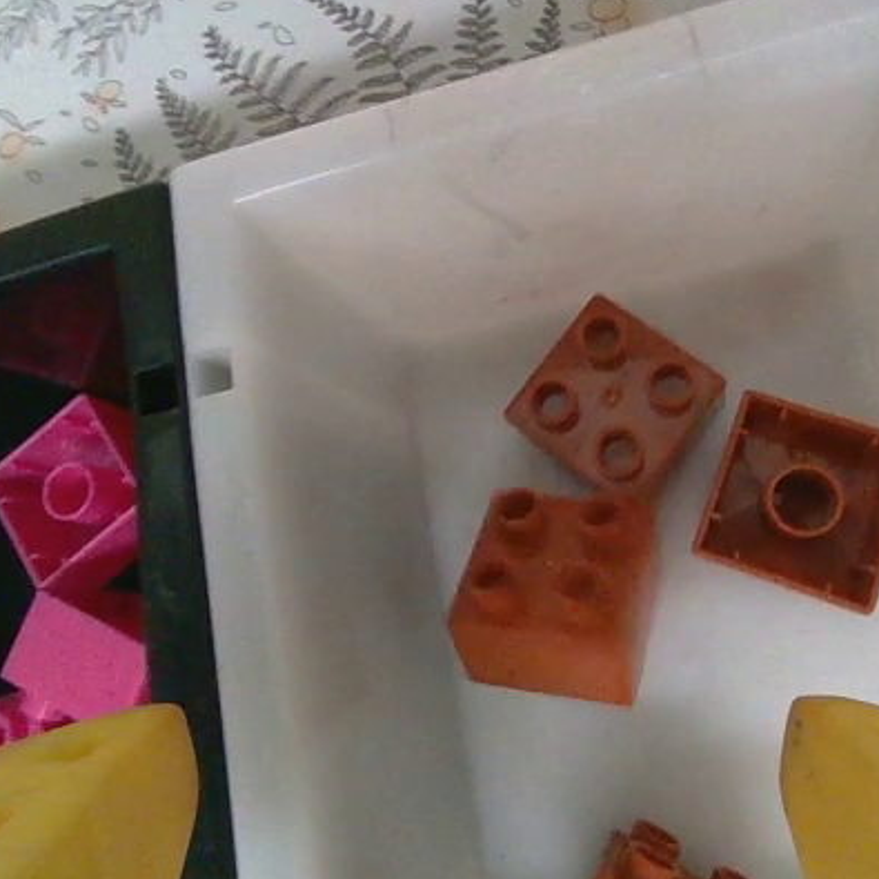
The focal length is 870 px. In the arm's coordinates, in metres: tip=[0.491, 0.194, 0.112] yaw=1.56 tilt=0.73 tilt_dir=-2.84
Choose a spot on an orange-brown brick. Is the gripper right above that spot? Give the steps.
Orange-brown brick: pixel (552, 606)
Going straight down, the gripper lands at: (588, 700)
Error right in the image ≈ -0.004 m
Error up in the image ≈ 0.017 m
Image right, in the arm's axes = (cos(yaw), sin(yaw)) = (cos(1.56), sin(1.56)) = (0.011, 1.000)
Image up, in the arm's axes = (-sin(yaw), cos(yaw)) = (-1.000, 0.011)
Move = error right · image right + error up · image up = -0.004 · (0.011, 1.000) + 0.017 · (-1.000, 0.011) = (-0.017, -0.004) m
Target = tip + move = (0.491, 0.194) + (-0.017, -0.004) = (0.474, 0.190) m
Distance to move = √((-0.017)² + (-0.004)²) = 0.017 m
Lined up (within 0.02 m)? 0.017 < 0.02, so yes
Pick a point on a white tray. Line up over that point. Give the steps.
White tray: pixel (815, 172)
Going straight down, the gripper lands at: (588, 700)
Error right in the image ≈ 0.046 m
Error up in the image ≈ 0.087 m
Image right, in the arm's axes = (cos(yaw), sin(yaw)) = (cos(1.56), sin(1.56)) = (0.011, 1.000)
Image up, in the arm's axes = (-sin(yaw), cos(yaw)) = (-1.000, 0.011)
Move = error right · image right + error up · image up = 0.046 · (0.011, 1.000) + 0.087 · (-1.000, 0.011) = (-0.086, 0.047) m
Target = tip + move = (0.491, 0.194) + (-0.086, 0.047) = (0.405, 0.241) m
Distance to move = √((-0.086)² + 0.047²) = 0.098 m
Already lined up (within 0.02 m)? 0.098 ≥ 0.02, so no
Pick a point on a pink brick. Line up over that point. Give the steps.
Pink brick: pixel (78, 655)
Going straight down, the gripper lands at: (588, 700)
Error right in the image ≈ -0.100 m
Error up in the image ≈ 0.009 m
Image right, in the arm's axes = (cos(yaw), sin(yaw)) = (cos(1.56), sin(1.56)) = (0.011, 1.000)
Image up, in the arm's axes = (-sin(yaw), cos(yaw)) = (-1.000, 0.011)
Move = error right · image right + error up · image up = -0.100 · (0.011, 1.000) + 0.009 · (-1.000, 0.011) = (-0.010, -0.100) m
Target = tip + move = (0.491, 0.194) + (-0.010, -0.100) = (0.481, 0.094) m
Distance to move = √((-0.010)² + (-0.100)²) = 0.100 m
Already lined up (within 0.02 m)? 0.100 ≥ 0.02, so no
